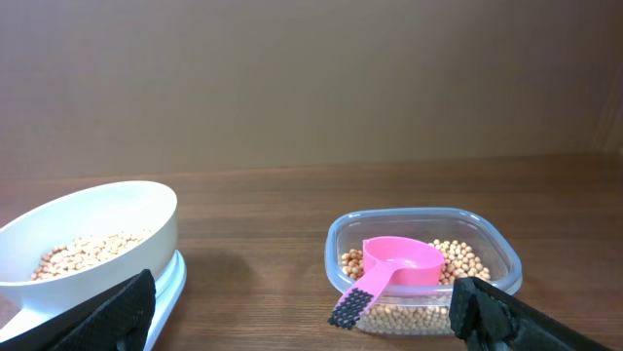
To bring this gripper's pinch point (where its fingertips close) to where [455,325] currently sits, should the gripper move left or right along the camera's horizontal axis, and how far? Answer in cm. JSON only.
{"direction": "right", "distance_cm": 4.5}

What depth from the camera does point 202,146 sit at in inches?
24.74

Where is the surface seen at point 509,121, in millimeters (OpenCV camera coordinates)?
(373, -99, 580)

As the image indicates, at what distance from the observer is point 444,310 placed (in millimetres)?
252

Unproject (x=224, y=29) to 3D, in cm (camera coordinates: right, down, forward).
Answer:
(-14.2, -24.5, 53.0)

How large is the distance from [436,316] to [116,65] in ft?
2.066

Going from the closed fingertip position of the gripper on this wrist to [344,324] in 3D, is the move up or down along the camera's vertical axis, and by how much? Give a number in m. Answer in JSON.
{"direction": "down", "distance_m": 0.057}

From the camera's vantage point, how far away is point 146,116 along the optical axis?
605 mm

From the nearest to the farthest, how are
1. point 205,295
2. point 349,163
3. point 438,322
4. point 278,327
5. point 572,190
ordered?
point 438,322, point 278,327, point 205,295, point 572,190, point 349,163

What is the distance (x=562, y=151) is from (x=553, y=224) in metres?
0.277

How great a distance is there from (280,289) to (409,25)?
452 millimetres

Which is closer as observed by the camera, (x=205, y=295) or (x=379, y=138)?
(x=205, y=295)

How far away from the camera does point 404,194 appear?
50.8cm

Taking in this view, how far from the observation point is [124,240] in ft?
1.144

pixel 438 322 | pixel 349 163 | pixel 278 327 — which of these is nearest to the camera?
pixel 438 322

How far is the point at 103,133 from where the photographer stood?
62.5 centimetres

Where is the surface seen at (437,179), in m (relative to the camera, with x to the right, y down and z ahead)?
(0.223, 0.008, 0.544)

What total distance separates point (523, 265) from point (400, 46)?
37.6 centimetres

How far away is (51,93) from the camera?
593mm

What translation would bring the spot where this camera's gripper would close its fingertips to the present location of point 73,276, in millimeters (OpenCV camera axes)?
(-178, 42, 142)

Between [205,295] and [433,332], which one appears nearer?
[433,332]

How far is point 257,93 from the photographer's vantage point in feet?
1.892

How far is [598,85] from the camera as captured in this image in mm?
544

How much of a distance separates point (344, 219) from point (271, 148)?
33.2cm

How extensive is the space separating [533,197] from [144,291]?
0.545 m

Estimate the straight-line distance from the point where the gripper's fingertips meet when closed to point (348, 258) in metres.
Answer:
0.241

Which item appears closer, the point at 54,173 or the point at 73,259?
the point at 73,259
